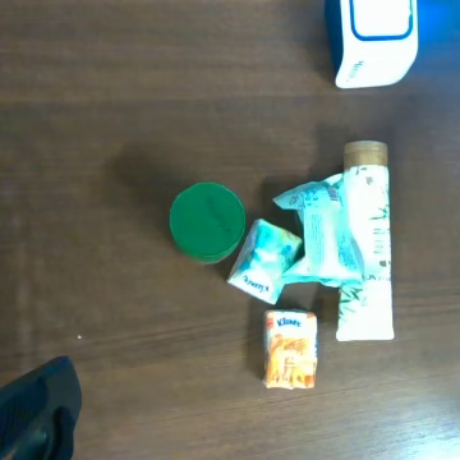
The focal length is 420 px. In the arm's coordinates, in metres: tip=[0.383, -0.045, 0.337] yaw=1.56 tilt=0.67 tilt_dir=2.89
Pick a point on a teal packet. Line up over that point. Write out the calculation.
Teal packet: at (327, 267)
Going straight down, the gripper lands at: (223, 325)
Offset right in the image ≈ 0.096 m
Offset up in the image ≈ 0.059 m
Image right, in the arm's axes = (cos(yaw), sin(yaw)) = (cos(1.56), sin(1.56)) = (0.011, 1.000)
Image up, in the arm's axes = (-sin(yaw), cos(yaw)) = (-1.000, 0.011)
Move = offset right * image right + offset up * image up = 0.096 * (0.011, 1.000) + 0.059 * (-1.000, 0.011) = (-0.058, 0.097) m
Target = tip + move = (0.383, -0.045) + (-0.058, 0.097) = (0.325, 0.052) m
Distance to move = sqrt((-0.058)^2 + 0.097^2) = 0.113 m
Lined up before the move (within 0.02 m)? 0.113 >= 0.02, so no
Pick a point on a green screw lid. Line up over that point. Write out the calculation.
Green screw lid: at (207, 216)
Going straight down, the gripper lands at: (223, 325)
Offset right in the image ≈ -0.021 m
Offset up in the image ≈ 0.096 m
Image right, in the arm's axes = (cos(yaw), sin(yaw)) = (cos(1.56), sin(1.56)) = (0.011, 1.000)
Image up, in the arm's axes = (-sin(yaw), cos(yaw)) = (-1.000, 0.011)
Move = offset right * image right + offset up * image up = -0.021 * (0.011, 1.000) + 0.096 * (-1.000, 0.011) = (-0.096, -0.020) m
Target = tip + move = (0.383, -0.045) + (-0.096, -0.020) = (0.287, -0.065) m
Distance to move = sqrt((-0.096)^2 + (-0.020)^2) = 0.098 m
Lined up before the move (within 0.02 m)? 0.098 >= 0.02, so no
